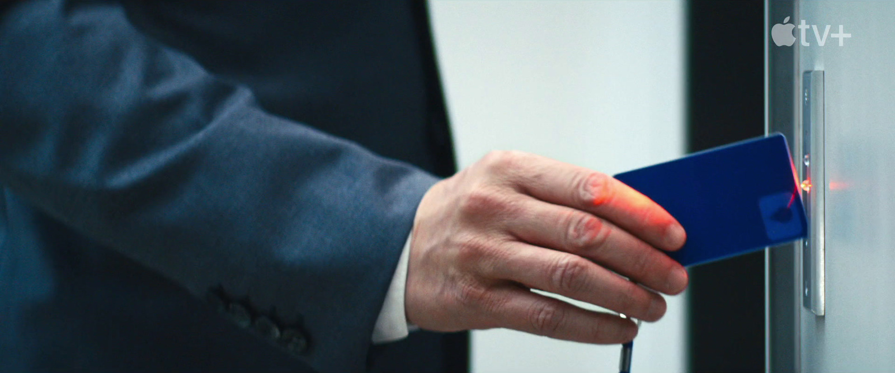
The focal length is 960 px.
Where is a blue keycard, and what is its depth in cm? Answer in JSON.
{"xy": [728, 198], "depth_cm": 47.7}
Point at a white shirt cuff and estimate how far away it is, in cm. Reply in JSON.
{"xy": [395, 304], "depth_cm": 54.8}
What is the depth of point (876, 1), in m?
0.473
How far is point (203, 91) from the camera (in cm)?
58.5
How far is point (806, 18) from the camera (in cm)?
54.8
